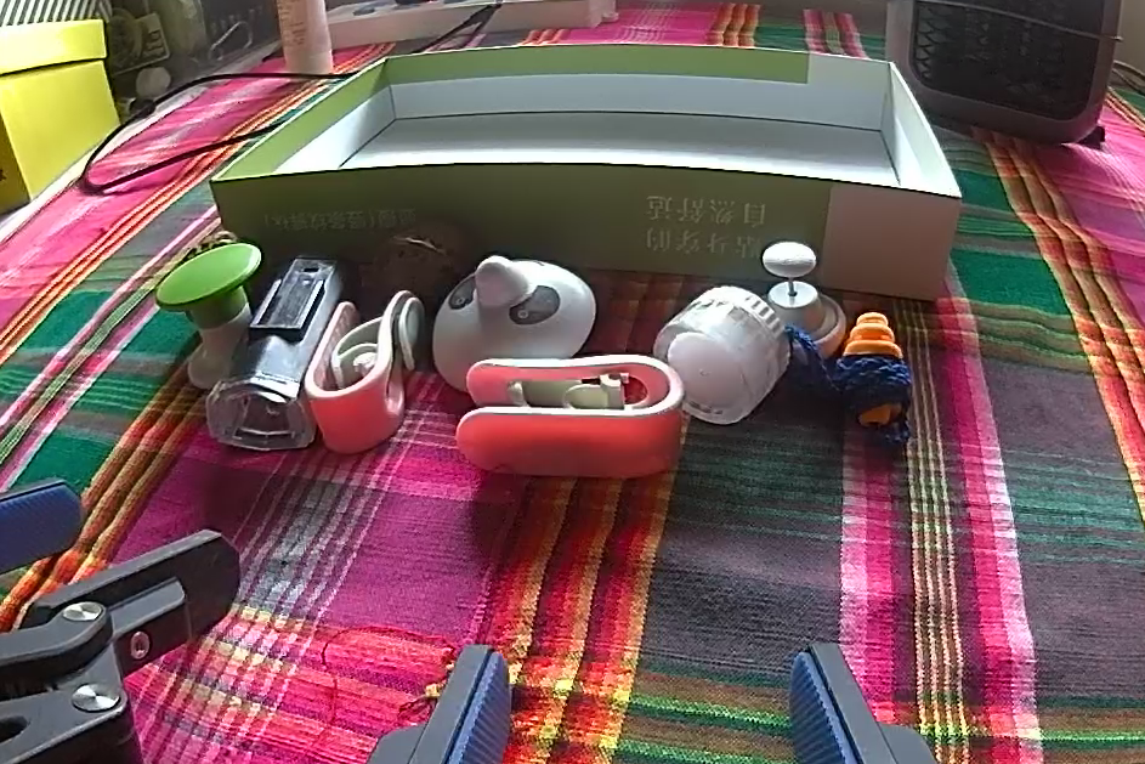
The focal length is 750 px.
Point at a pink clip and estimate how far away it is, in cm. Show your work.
Location: (604, 416)
Opposite edges: (464, 416), (681, 416)
Span in the image = 681 - 464 = 217 px
Real span ≈ 4.5 cm
Distance from the camera = focal length * real span / span in the image = 750 * 4.5 / 217 = 15.6 cm
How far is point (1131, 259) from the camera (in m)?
0.233
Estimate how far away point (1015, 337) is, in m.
0.195
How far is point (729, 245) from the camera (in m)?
0.204
